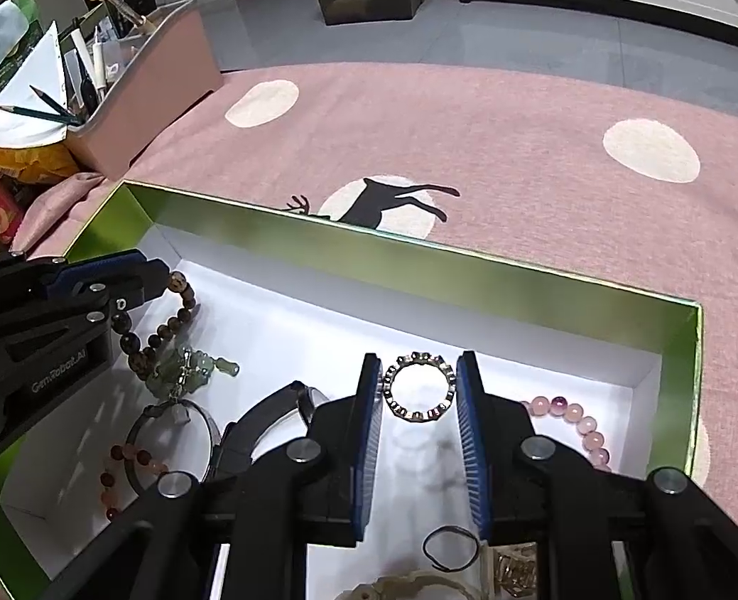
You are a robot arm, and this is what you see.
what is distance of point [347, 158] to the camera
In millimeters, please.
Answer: ~294 mm
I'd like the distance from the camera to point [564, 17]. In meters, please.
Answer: ~1.210 m
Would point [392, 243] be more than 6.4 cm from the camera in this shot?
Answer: Yes
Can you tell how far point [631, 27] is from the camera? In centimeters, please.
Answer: ~111.6 cm
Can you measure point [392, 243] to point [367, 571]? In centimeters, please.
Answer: ~13.2 cm
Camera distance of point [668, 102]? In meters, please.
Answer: ~0.261 m
